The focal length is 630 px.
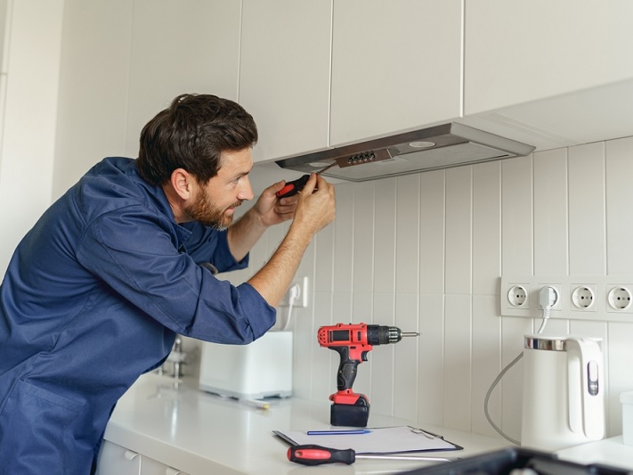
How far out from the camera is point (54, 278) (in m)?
1.36

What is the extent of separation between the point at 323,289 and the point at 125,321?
0.68m

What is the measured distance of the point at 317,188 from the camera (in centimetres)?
150

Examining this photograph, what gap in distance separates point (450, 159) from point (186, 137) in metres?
0.59

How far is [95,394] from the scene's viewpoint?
4.59 ft

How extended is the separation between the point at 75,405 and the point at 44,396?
0.07m

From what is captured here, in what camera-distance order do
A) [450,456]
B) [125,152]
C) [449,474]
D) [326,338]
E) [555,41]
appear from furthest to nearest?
[125,152]
[326,338]
[450,456]
[555,41]
[449,474]

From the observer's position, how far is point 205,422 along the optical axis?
153 centimetres

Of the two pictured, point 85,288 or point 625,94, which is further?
point 85,288

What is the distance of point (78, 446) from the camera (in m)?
1.41

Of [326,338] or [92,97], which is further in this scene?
[92,97]

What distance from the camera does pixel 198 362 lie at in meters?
2.28

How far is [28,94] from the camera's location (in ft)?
8.12

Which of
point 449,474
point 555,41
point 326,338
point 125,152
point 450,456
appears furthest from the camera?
point 125,152

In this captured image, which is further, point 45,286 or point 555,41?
point 45,286

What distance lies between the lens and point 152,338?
140 centimetres

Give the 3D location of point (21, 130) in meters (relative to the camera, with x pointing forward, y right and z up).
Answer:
(2.45, -1.14, 0.41)

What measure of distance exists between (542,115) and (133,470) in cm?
113

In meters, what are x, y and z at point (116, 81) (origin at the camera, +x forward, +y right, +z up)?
(2.18, -0.69, 0.54)

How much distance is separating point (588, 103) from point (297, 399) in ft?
4.04

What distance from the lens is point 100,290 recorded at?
1.38m

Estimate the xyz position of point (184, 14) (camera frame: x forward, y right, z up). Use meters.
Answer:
(1.84, -0.38, 0.65)

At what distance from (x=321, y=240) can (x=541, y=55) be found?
1028 mm
